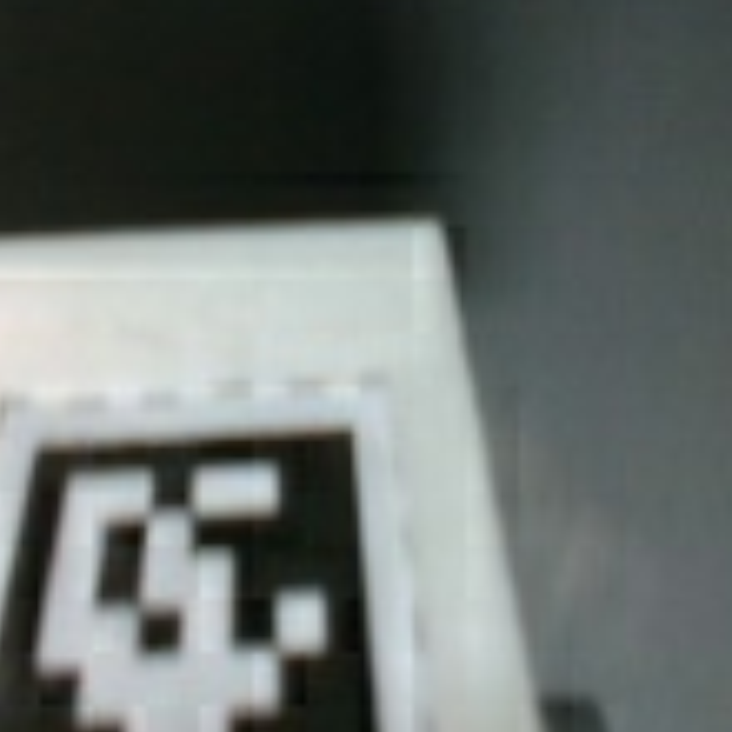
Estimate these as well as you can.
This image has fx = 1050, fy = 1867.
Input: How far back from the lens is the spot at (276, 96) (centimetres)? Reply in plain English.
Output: Somewhere near 9.3 cm.
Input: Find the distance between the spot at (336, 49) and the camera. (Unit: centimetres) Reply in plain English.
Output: 9.3 cm or so.
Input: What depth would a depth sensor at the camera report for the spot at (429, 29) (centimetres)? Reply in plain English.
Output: The camera is 9.3 cm from the spot at (429, 29).
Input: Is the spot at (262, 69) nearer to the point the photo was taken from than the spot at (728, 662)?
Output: Yes
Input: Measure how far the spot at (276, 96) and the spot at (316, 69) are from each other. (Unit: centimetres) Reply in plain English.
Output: Best guess: 0.4 cm.
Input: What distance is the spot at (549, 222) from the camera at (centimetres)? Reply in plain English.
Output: About 9.9 cm from the camera.
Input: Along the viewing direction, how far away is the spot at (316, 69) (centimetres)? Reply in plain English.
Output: The spot at (316, 69) sits about 9.3 cm away.
